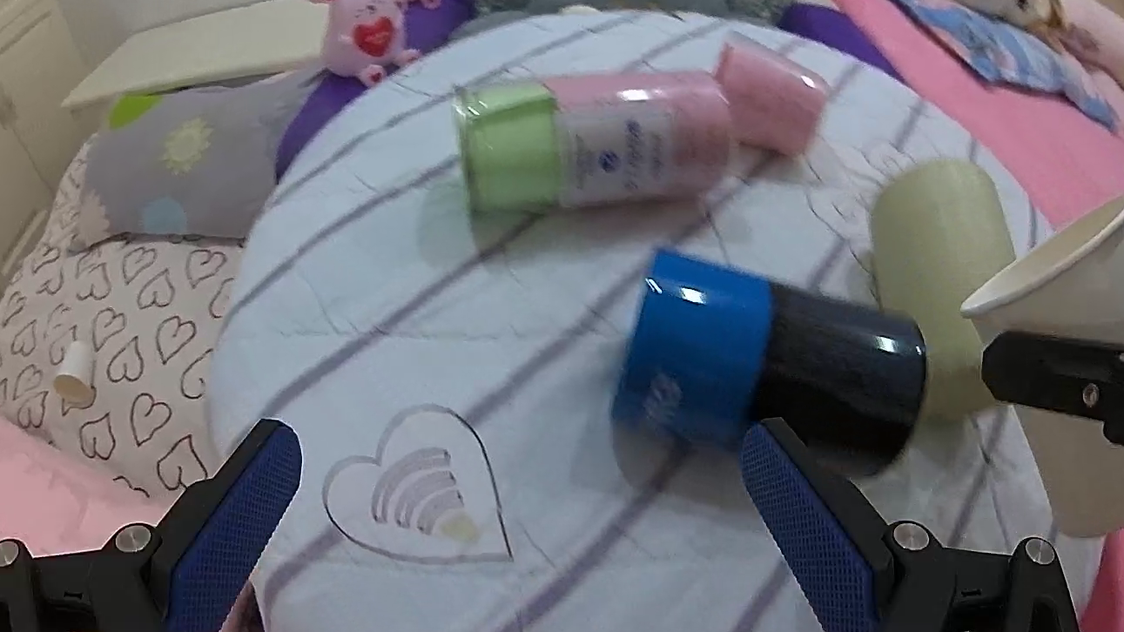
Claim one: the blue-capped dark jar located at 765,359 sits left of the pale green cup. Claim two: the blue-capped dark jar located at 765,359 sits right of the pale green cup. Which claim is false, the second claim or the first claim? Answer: The second claim
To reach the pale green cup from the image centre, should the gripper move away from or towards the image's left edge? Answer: Away from
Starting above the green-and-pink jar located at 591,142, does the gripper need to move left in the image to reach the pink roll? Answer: No
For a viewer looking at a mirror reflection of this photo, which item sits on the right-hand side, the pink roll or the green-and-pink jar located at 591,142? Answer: The green-and-pink jar
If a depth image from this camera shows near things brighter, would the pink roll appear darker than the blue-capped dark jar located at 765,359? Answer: Yes
